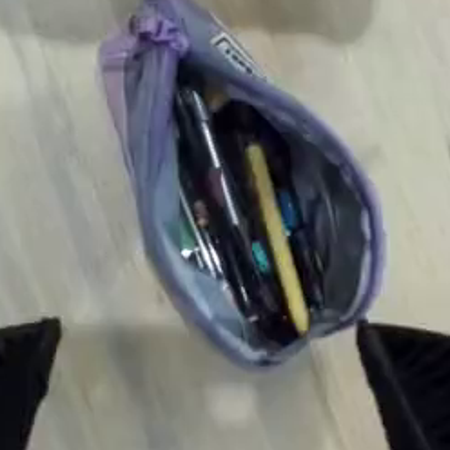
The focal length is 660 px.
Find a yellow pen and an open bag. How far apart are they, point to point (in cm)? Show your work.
Yellow pen: pixel (276, 236), depth: about 38.2 cm
Open bag: pixel (240, 189), depth: about 38.4 cm
Difference across the image: about 3.4 cm
Depth difference = 38.4 - 38.2 = 0.2 cm
Straight-line distance = sqrt(difference across the image^2 + depth difference^2) = sqrt(3.4^2 + 0.2^2) = 3.4 cm
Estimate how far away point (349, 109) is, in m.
0.426
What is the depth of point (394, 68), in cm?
42.9
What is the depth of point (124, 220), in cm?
40.8
